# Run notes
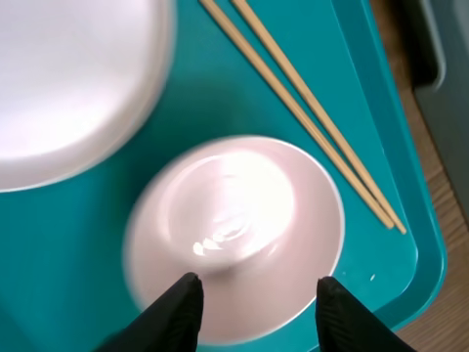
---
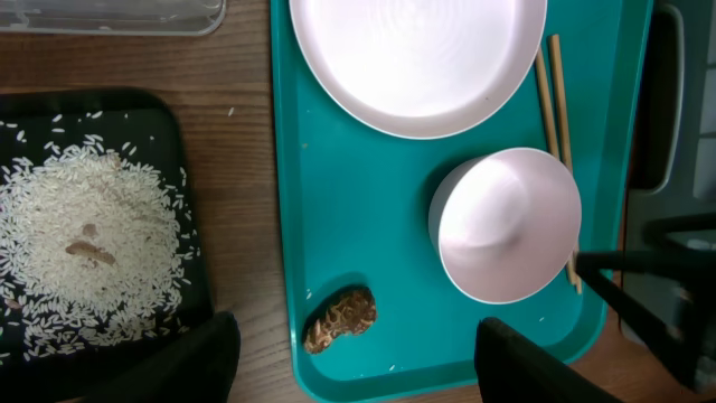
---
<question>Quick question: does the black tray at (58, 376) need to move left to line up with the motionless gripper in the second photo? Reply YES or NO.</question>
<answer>NO</answer>
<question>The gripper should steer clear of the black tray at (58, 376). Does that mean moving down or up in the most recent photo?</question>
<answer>up</answer>
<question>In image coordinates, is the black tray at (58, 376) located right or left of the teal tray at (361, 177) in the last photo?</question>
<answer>left</answer>
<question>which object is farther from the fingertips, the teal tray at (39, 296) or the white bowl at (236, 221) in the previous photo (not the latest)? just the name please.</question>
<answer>the teal tray</answer>
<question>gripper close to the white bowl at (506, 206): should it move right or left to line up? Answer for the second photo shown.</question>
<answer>right</answer>
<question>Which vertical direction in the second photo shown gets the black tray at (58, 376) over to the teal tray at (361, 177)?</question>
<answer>up</answer>
